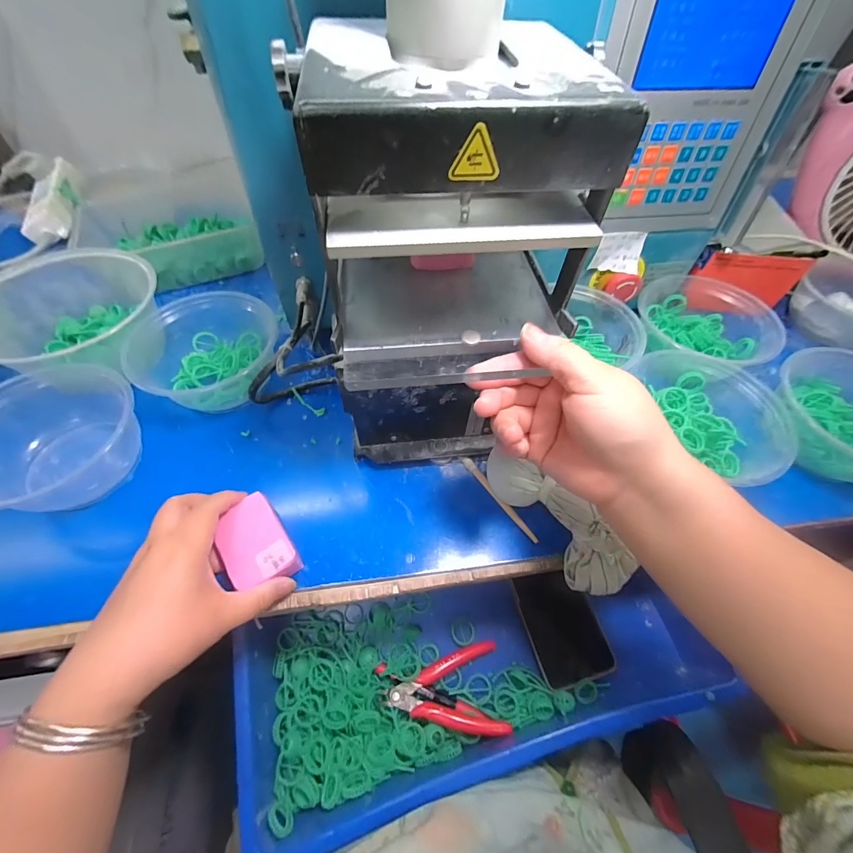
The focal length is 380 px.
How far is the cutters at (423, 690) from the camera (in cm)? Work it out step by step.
Opposite edges: (374, 669), (512, 732)
True size ≈ 14.7 cm
Size in the image = sqrt((512 - 374)^2 + (732 - 669)^2) = 152 px
Depth = focal length * true size / size in the image = 380 * 14.7 / 152 = 36.8 cm
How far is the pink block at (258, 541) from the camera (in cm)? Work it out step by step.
Opposite edges: (247, 495), (291, 576)
True size ≈ 7.2 cm
Size in the image = sqrt((291 - 247)^2 + (576 - 495)^2) = 92 px
Depth = focal length * true size / size in the image = 380 * 7.2 / 92 = 29.7 cm
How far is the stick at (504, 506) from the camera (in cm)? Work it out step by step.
Opposite edges: (463, 458), (537, 543)
True size ≈ 9.9 cm
Size in the image = sqrt((537 - 463)^2 + (543 - 458)^2) = 113 px
Depth = focal length * true size / size in the image = 380 * 9.9 / 113 = 33.3 cm
